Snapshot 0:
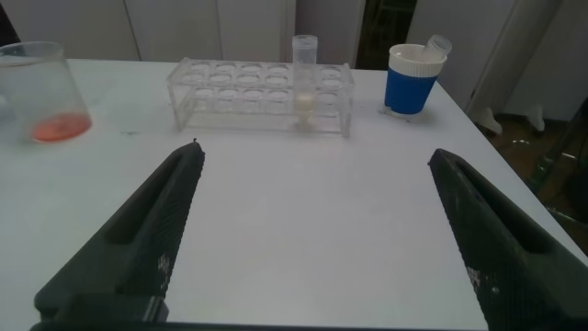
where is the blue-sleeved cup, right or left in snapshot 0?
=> right
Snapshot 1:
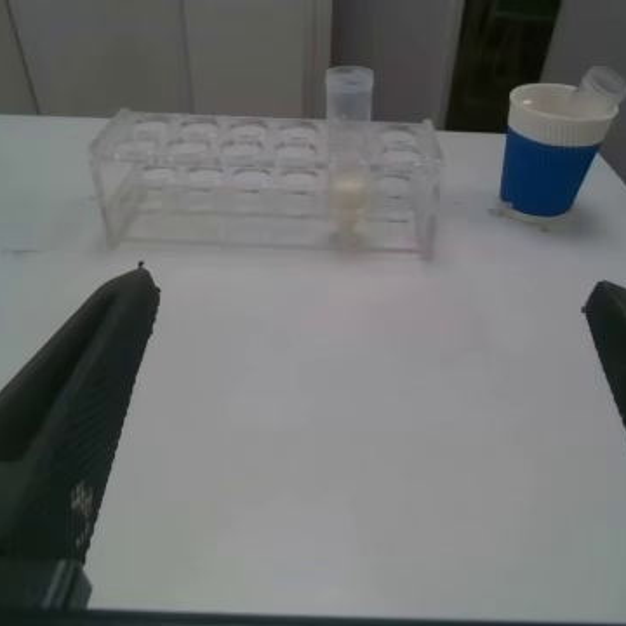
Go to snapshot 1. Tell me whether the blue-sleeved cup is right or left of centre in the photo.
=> right
